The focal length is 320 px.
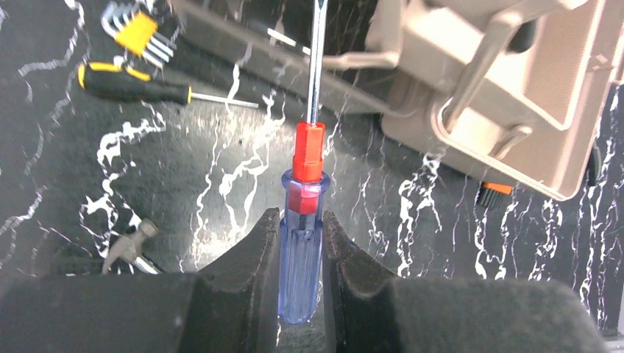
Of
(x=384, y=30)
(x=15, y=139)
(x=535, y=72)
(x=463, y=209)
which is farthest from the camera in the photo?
(x=463, y=209)

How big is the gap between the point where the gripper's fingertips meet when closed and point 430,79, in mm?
152

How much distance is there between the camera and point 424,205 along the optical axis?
1.336ft

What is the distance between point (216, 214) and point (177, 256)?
0.053 meters

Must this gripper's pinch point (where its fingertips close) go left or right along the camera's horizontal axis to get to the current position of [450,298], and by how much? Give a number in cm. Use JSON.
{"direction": "right", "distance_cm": 1.7}

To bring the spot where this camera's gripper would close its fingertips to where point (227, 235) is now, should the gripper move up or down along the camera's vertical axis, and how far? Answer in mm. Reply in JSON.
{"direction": "down", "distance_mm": 39}

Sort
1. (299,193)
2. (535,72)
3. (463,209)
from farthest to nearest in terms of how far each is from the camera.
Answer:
(463,209) → (535,72) → (299,193)

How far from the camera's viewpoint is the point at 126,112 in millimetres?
279

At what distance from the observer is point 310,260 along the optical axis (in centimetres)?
13.7

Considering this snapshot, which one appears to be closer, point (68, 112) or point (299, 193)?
point (299, 193)

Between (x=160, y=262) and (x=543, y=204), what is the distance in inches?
21.59

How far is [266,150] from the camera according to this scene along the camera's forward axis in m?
0.328

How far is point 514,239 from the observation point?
0.474 meters

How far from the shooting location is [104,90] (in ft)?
0.841

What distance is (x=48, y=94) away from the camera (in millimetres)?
258

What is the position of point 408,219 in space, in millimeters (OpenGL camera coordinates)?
(129, -50, -400)

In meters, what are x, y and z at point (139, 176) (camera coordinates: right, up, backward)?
(-0.151, 0.003, -0.286)

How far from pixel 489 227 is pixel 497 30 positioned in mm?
370

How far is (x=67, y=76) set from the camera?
26.2 centimetres

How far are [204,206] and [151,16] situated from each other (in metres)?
0.178

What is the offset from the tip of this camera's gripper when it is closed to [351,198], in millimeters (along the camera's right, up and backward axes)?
(54, -4, -219)

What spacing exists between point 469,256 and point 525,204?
129 mm

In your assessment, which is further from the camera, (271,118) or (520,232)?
(520,232)

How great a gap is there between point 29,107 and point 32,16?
7.2 cm

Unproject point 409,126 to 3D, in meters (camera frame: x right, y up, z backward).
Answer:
(0.100, 0.052, -0.308)

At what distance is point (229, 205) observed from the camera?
0.318 metres

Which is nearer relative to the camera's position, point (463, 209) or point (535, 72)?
point (535, 72)
